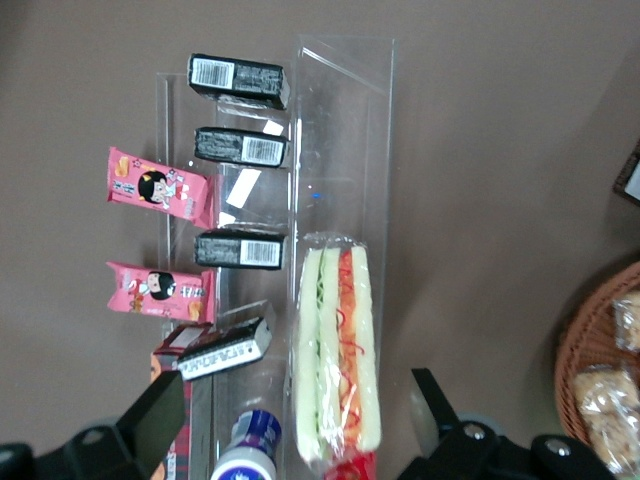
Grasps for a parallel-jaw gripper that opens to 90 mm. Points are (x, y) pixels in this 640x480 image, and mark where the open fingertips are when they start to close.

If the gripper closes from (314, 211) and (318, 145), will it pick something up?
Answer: No

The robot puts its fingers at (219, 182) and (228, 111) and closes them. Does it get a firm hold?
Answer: Yes

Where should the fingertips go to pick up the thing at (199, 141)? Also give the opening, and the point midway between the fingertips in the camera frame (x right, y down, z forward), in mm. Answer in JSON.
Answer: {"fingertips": [[245, 179], [251, 121]], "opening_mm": 50, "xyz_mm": [-67, -79, 340]}

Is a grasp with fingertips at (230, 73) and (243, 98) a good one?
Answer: No

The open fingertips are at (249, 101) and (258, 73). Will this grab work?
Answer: No

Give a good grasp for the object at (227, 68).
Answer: [[241, 116], [247, 56]]

